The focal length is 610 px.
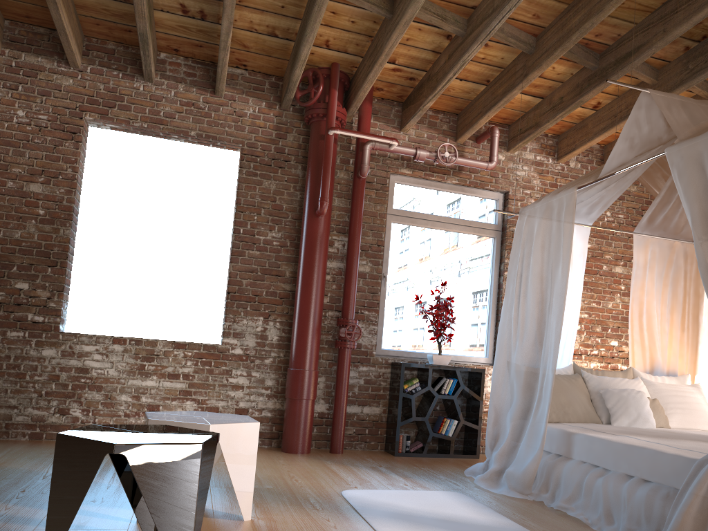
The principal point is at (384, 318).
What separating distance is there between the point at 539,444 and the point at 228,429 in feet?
6.92

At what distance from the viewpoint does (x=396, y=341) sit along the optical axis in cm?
595

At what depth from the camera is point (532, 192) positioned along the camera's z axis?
6.37 m

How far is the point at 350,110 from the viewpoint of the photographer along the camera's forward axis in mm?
5584

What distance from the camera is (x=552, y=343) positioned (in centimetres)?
412

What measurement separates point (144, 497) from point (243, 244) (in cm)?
357

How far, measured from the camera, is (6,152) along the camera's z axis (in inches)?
194

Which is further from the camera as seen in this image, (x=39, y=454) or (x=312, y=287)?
(x=312, y=287)

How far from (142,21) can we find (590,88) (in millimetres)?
3499

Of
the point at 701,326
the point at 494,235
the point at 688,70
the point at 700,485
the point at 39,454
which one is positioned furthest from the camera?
the point at 494,235

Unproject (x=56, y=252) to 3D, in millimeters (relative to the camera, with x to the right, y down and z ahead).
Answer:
(-2691, -537, 4999)

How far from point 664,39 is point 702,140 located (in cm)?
158

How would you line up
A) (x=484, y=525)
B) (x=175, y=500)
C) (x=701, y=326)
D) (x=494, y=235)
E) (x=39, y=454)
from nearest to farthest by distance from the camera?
(x=175, y=500), (x=484, y=525), (x=39, y=454), (x=701, y=326), (x=494, y=235)

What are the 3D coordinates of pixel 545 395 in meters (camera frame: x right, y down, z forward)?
(1.09, 0.52, 4.12)

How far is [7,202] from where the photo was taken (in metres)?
4.91

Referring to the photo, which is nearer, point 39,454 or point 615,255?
point 39,454

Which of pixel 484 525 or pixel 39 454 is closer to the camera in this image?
pixel 484 525

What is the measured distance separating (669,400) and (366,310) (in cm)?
271

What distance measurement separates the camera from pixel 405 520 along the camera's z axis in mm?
3228

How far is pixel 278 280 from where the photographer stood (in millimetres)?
5539

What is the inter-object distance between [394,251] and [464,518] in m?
3.17

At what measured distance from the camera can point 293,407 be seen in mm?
5239

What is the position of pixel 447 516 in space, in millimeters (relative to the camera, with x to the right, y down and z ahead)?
(358, 1104, 3403)
